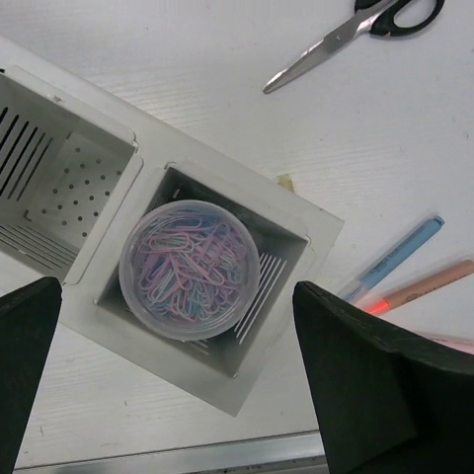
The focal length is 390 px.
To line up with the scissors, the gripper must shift right.
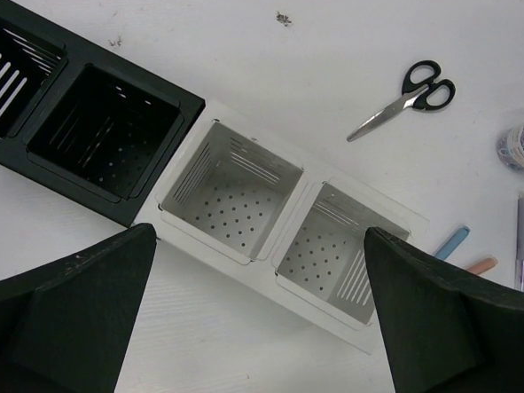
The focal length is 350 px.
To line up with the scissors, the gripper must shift right.
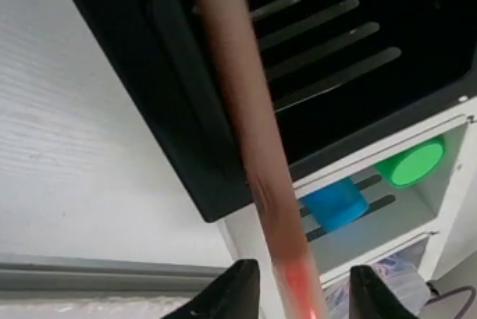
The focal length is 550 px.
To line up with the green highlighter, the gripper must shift right.
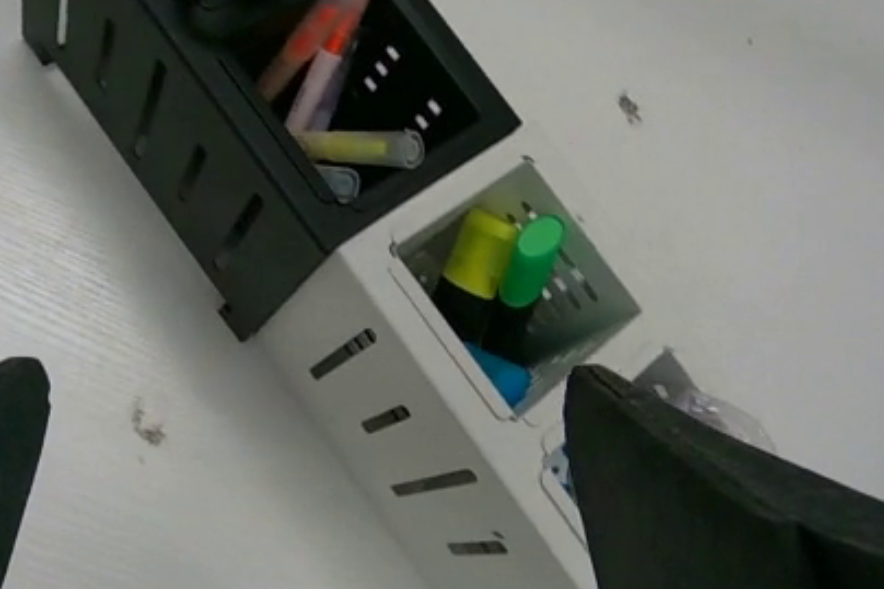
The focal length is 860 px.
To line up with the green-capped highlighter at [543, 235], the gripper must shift right.
